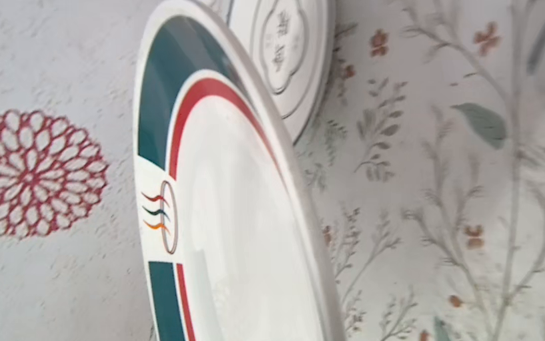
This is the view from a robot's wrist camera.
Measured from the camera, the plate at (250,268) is 6.2 in away.
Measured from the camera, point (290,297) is 5.3 in away.
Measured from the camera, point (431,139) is 8.9 in away.
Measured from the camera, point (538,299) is 6.7 in away.
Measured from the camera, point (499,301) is 7.4 in away.
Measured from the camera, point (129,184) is 26.5 in away.
